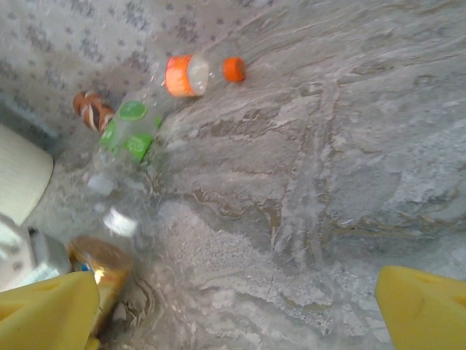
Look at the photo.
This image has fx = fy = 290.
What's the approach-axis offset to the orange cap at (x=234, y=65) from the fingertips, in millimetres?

323 millimetres

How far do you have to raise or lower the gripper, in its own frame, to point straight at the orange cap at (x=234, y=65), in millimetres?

up: 44 millimetres

